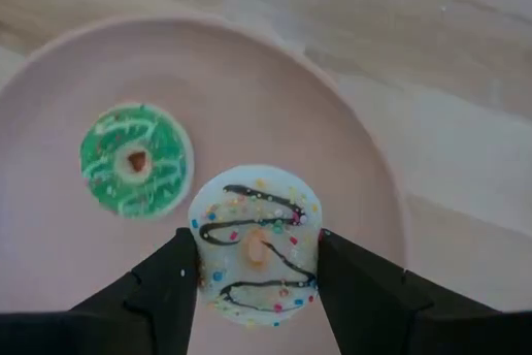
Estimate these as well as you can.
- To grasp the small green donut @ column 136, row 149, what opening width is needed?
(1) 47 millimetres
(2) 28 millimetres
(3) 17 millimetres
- 1
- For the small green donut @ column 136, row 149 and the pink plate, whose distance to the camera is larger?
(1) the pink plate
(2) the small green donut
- 1
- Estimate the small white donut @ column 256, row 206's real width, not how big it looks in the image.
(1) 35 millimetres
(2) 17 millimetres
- 1
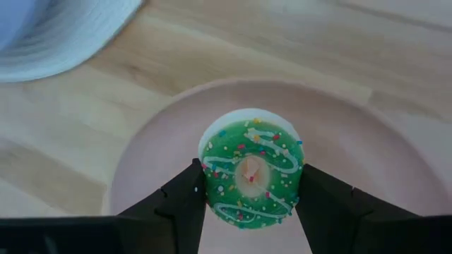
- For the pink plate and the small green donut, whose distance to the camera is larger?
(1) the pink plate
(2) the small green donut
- 1
